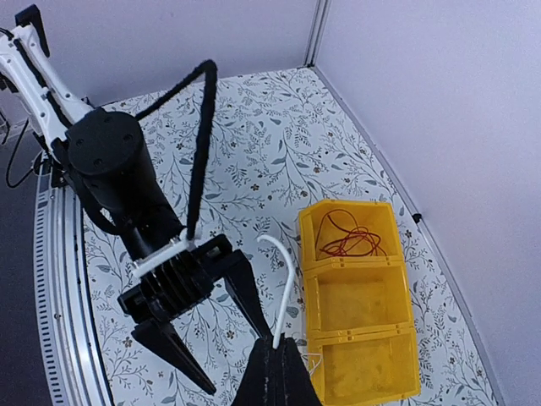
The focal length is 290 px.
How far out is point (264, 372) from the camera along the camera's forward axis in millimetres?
70

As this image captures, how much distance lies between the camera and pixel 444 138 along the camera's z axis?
51.7cm

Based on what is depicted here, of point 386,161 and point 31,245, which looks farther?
point 386,161

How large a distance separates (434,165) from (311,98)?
39.1 centimetres

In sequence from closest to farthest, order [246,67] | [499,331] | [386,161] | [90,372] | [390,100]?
[90,372] < [499,331] < [390,100] < [386,161] < [246,67]

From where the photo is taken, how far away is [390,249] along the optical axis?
49.7 cm

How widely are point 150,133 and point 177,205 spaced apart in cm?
22.6

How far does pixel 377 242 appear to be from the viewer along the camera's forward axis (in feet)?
1.75

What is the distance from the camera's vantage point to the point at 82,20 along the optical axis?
51.6 cm

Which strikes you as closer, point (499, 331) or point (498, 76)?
point (498, 76)

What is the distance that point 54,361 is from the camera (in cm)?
36.8

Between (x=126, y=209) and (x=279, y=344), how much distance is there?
172 millimetres

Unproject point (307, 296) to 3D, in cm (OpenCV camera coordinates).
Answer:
(6.0, 16.2, 47.0)

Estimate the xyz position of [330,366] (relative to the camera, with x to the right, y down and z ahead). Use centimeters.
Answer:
(10.3, 28.7, 43.7)

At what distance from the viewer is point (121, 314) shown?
0.44m

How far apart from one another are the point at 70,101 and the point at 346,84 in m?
0.73

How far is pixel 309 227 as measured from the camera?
52.7 centimetres
